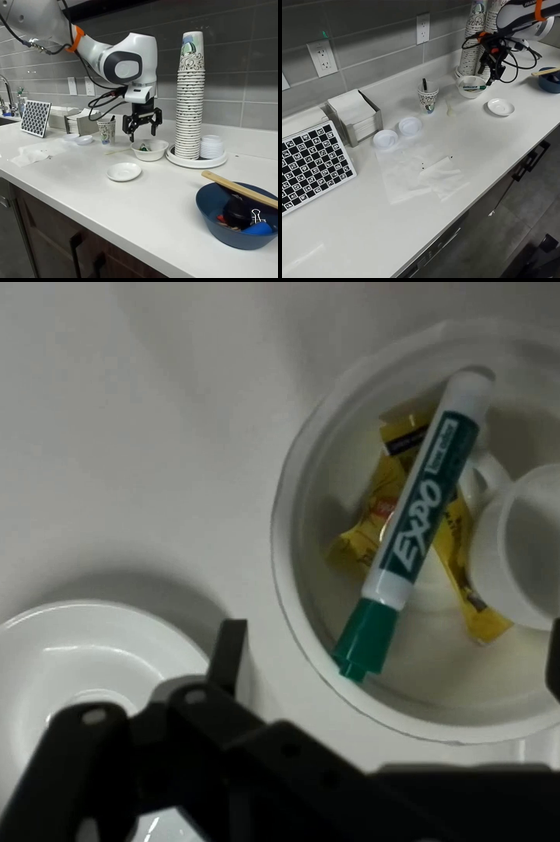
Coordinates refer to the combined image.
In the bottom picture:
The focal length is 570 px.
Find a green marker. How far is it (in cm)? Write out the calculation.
Pixel: (419, 515)
Edges: (348, 678), (481, 367)
Size in the image = sqrt((481 - 348)^2 + (678 - 367)^2) = 338 px
Actual size ≈ 11.7 cm
Distance = focal length * actual size / size in the image = 570 * 11.7 / 338 = 19.7 cm
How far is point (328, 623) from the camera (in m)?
0.204
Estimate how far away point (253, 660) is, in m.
0.249
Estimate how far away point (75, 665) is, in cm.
23.4
